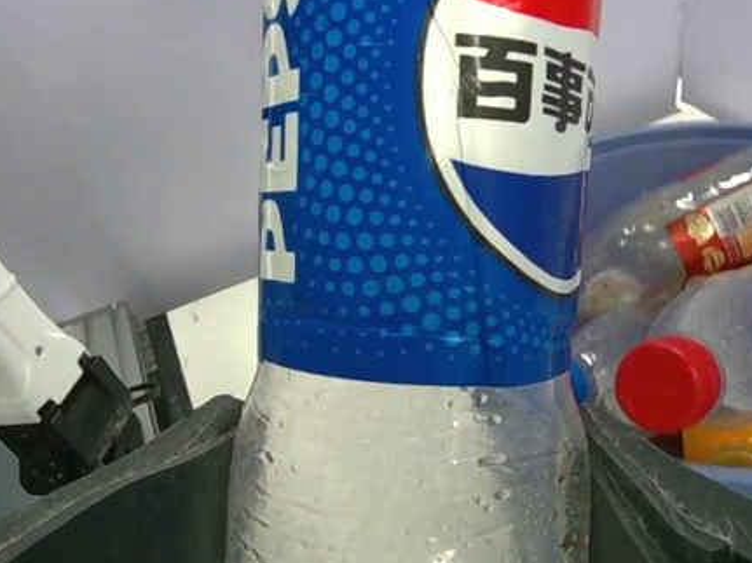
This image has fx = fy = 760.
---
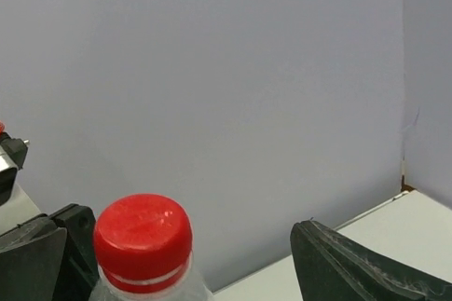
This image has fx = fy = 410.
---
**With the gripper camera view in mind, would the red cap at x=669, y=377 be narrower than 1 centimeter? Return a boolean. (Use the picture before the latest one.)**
false

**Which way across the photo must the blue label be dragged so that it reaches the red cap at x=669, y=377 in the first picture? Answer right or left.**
right

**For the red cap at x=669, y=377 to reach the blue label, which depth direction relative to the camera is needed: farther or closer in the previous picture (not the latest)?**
closer

